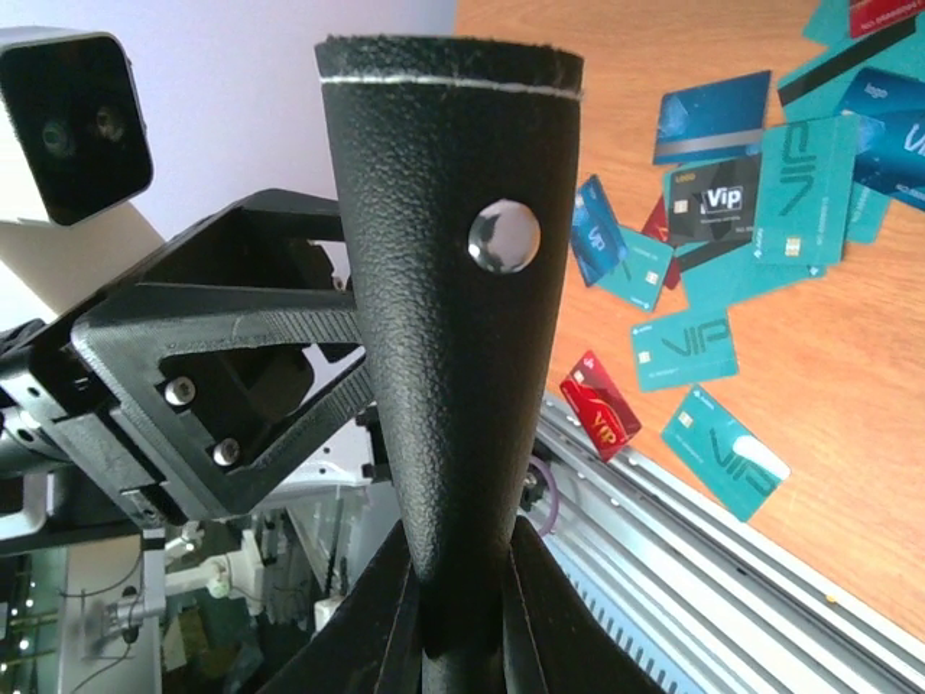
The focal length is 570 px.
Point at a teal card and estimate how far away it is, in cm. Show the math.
Location: (720, 451)
Opposite edges: (678, 408), (768, 498)
Size in pixels = sqrt((768 - 678)^2 + (498 - 408)^2) = 127 px
Physical size ≈ 8.4 cm
Depth = focal length * physical size / size in pixels = 570 * 8.4 / 127 = 37.7 cm
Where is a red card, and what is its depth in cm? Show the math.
Location: (604, 415)
Opposite edges: (573, 369), (624, 445)
Size in pixels = sqrt((624 - 573)^2 + (445 - 369)^2) = 92 px
Physical size ≈ 8.1 cm
Depth = focal length * physical size / size in pixels = 570 * 8.1 / 92 = 50.2 cm
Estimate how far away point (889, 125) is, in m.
0.304
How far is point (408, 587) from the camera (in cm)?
7.5
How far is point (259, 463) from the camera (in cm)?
14.9
